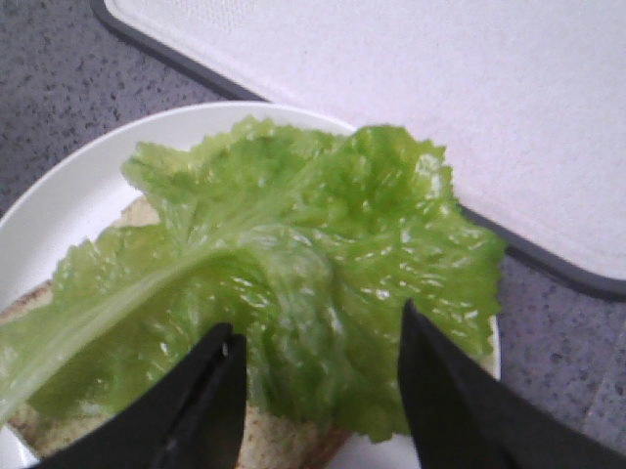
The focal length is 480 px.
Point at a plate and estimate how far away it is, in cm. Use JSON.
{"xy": [83, 194], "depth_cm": 19.6}
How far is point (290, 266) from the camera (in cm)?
13.9
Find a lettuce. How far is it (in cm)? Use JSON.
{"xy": [294, 234], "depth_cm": 14.8}
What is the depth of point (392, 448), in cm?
15.3
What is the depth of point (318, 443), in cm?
14.4
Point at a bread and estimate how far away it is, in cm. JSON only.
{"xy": [277, 444], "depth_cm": 14.4}
